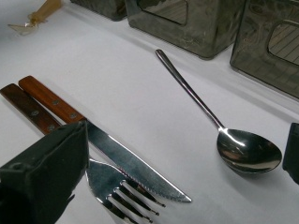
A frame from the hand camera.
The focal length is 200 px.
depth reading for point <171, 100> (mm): 192
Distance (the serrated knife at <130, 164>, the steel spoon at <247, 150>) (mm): 84
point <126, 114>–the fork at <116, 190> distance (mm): 70
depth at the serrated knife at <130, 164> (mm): 150
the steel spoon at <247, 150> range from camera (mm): 138
